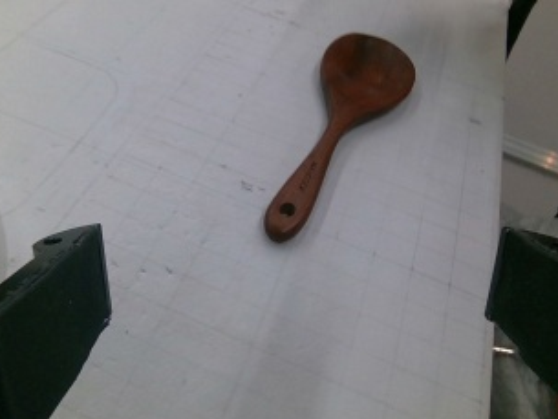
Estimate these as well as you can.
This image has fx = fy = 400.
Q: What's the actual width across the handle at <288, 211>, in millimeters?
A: 19 millimeters
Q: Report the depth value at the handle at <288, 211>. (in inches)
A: 9.4 inches
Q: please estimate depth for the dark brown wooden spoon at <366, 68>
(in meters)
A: 0.310 meters
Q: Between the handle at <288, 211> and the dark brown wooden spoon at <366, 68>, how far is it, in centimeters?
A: 15.0 centimeters
